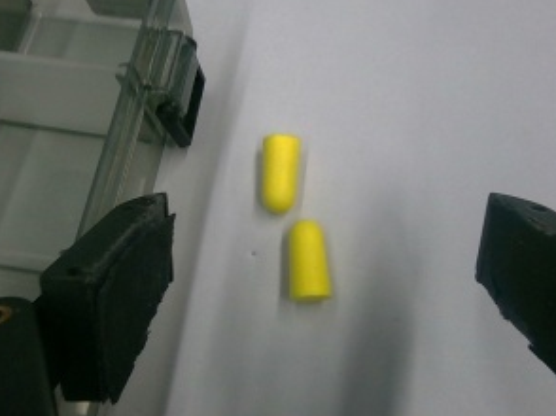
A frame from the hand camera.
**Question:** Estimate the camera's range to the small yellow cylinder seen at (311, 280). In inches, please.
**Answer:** 4.7 in

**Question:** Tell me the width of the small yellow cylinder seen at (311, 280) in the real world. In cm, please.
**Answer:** 1.1 cm

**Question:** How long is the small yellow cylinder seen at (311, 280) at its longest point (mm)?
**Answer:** 24 mm

